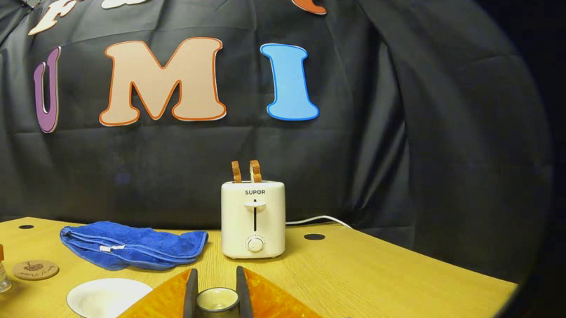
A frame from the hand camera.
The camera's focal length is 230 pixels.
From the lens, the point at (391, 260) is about 40 centimeters away.
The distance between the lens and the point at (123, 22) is 54 centimeters.
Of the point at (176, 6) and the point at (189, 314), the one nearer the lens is the point at (189, 314).
